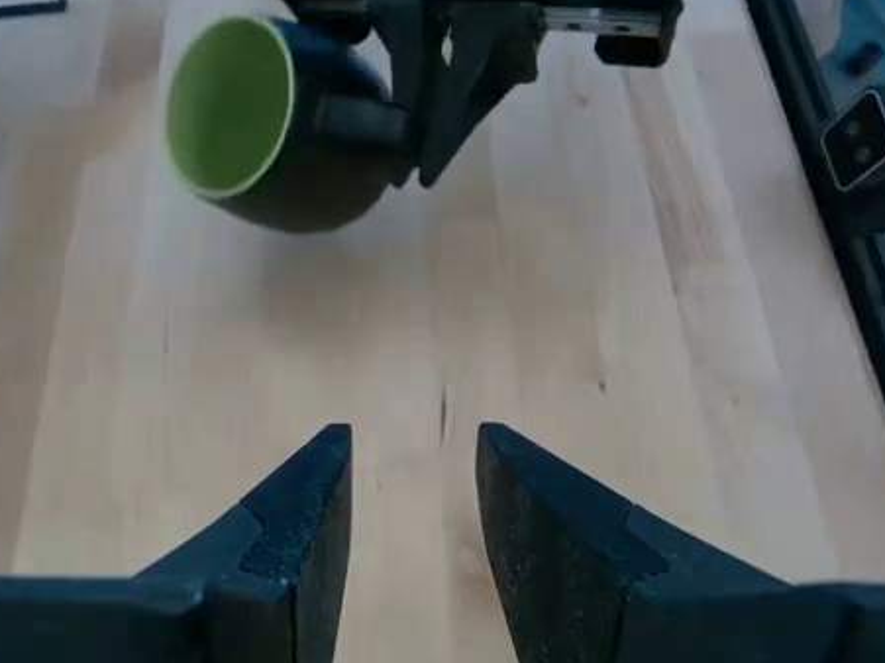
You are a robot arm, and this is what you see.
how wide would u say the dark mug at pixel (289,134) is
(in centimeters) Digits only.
11.1
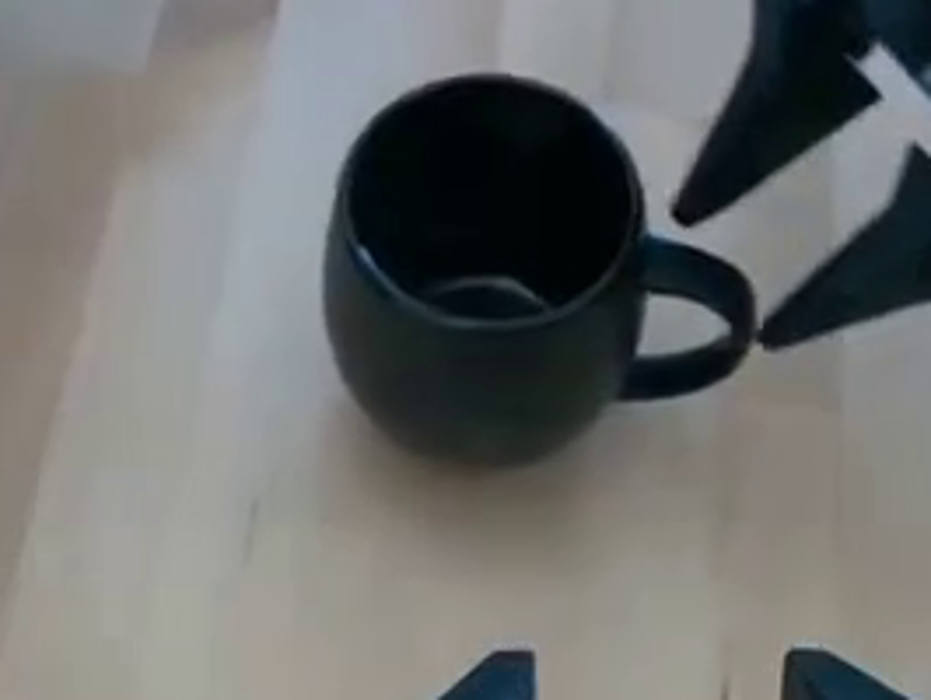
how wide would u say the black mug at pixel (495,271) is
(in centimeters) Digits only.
10.6
